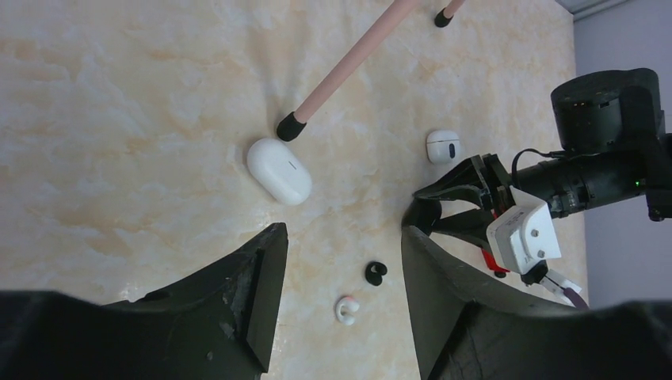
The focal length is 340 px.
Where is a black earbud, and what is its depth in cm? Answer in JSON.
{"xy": [376, 273], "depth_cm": 37.3}
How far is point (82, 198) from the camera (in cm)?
22.9
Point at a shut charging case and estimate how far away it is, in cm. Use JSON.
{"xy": [278, 169], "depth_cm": 29.1}
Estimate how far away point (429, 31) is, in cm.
46.5
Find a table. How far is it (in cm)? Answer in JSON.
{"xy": [120, 119], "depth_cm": 24.4}
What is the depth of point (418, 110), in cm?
44.1
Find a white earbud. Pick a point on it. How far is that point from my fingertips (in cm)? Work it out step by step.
Where the fingertips would meet: pixel (341, 234), depth ~ 14.9 cm
White earbud: pixel (346, 309), depth ~ 34.9 cm
Ahead = object depth - fingertip depth = 34.9 - 14.9 = 20.0 cm
Right of the fingertips ~ 0.5 cm
Down from the fingertips ~ 10.3 cm
Straight-line distance = sqrt(ahead**2 + right**2 + down**2) = sqrt(20.0**2 + 0.5**2 + 10.3**2) = 22.5 cm
